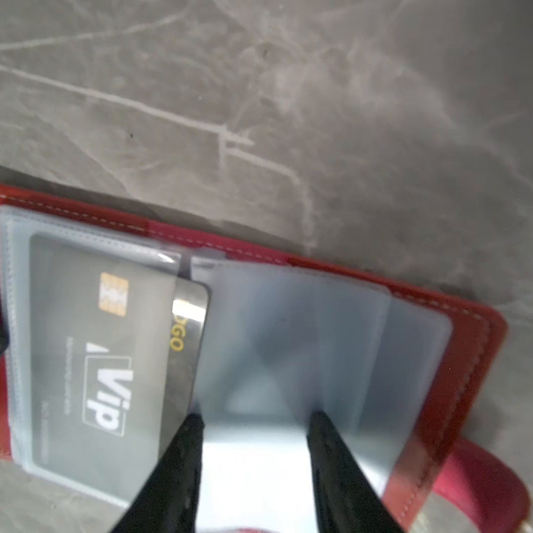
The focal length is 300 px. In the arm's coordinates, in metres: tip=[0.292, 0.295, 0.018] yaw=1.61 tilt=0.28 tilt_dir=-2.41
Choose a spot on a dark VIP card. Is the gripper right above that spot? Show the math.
Dark VIP card: pixel (110, 348)
Where the gripper would land: (248, 427)
Gap right in the picture ~ -0.045 m
Gap up in the picture ~ 0.023 m
Picture right, in the arm's axes = (cos(yaw), sin(yaw)) = (cos(1.61), sin(1.61)) = (-0.039, 0.999)
Picture up, in the arm's axes = (-sin(yaw), cos(yaw)) = (-0.999, -0.039)
Move = gap right * picture right + gap up * picture up = -0.045 * (-0.039, 0.999) + 0.023 * (-0.999, -0.039) = (-0.021, -0.046) m
Target = tip + move = (0.292, 0.295) + (-0.021, -0.046) = (0.271, 0.249) m
Distance to move = sqrt((-0.021)**2 + (-0.046)**2) = 0.051 m
Lined up (within 0.02 m)? 0.051 >= 0.02, so no
